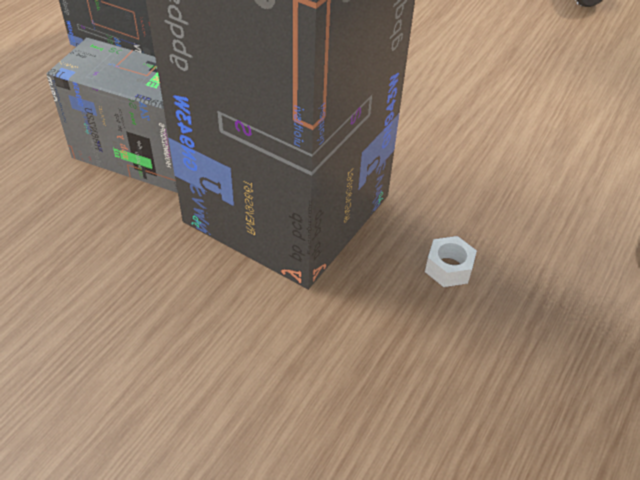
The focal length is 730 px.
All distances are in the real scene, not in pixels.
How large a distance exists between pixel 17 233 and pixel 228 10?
0.534 feet

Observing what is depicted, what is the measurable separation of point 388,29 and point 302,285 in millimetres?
113

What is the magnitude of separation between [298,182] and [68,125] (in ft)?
0.46

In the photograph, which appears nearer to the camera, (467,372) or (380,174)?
(467,372)

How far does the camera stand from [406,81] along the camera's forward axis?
418mm

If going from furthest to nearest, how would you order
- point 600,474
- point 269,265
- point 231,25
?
point 269,265
point 600,474
point 231,25

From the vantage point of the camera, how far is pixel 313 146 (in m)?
0.26

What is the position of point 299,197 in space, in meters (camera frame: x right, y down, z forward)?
(-0.008, -0.016, 0.277)

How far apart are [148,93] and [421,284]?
0.15 m

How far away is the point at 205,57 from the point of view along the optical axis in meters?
0.26

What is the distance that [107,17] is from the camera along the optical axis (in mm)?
400

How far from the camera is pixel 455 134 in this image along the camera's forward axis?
38.8cm

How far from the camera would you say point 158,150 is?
13.18 inches

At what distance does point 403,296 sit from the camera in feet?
1.03

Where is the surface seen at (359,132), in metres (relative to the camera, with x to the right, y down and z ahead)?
(0.015, -0.042, 0.286)

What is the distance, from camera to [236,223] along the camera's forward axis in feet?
1.03

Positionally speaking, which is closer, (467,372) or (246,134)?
(246,134)
